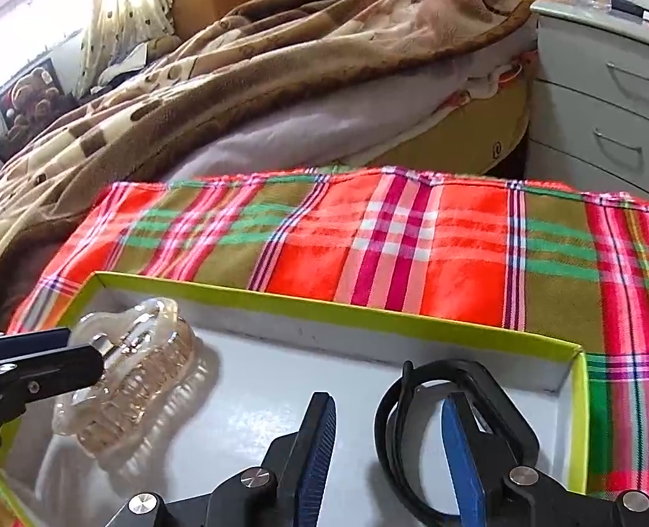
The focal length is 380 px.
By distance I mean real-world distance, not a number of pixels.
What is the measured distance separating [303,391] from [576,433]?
0.113 m

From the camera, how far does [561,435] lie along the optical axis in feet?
0.367

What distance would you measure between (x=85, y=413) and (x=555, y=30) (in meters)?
0.796

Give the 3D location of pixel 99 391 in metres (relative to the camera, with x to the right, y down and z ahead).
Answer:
(-0.105, 0.053, 0.145)

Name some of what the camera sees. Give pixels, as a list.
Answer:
- black band (438,444)

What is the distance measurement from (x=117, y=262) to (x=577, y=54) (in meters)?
0.743

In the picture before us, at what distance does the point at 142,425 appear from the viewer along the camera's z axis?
6.50 inches

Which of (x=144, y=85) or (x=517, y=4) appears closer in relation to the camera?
(x=517, y=4)

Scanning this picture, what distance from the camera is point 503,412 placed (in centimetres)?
11.7

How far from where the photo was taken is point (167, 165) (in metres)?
0.451

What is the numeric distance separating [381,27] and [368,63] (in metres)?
0.412

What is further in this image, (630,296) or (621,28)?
(621,28)

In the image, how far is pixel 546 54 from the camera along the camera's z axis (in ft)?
1.802

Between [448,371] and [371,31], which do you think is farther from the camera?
[371,31]

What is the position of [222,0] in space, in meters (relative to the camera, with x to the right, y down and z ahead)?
(-0.546, -1.281, 1.491)

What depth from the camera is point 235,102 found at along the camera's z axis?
0.478 m

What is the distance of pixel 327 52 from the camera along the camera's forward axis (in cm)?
51.3

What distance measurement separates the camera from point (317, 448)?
0.296 feet
